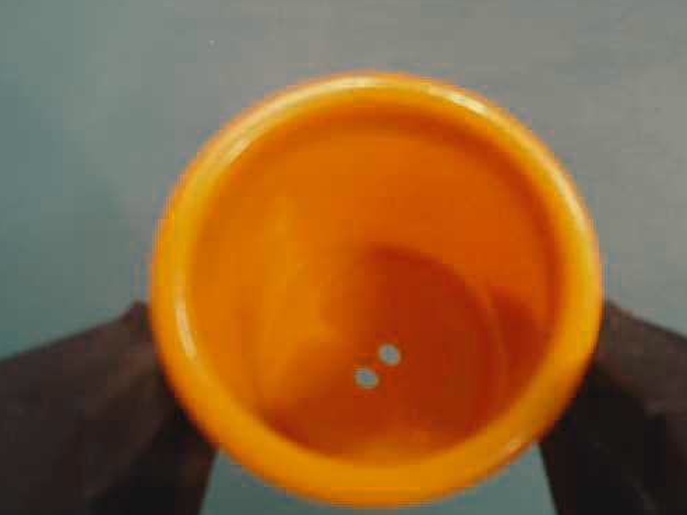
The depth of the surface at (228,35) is 8.0 in.
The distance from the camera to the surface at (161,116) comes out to 7.9 in.
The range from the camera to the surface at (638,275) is 7.2 in.
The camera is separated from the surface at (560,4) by 7.8 in.
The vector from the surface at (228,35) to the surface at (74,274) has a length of 2.5 in.
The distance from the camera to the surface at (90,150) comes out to 7.8 in.
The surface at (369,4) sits 8.0 in from the camera.
